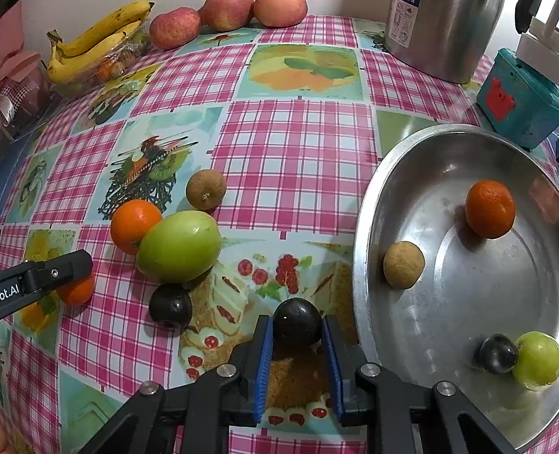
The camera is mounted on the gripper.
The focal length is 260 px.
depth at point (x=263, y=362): 7.8 centimeters
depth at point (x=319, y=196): 16.4 centimeters
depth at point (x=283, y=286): 14.4 centimeters
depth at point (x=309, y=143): 18.2 centimeters
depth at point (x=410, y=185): 14.5 centimeters
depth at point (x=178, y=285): 13.7 centimeters
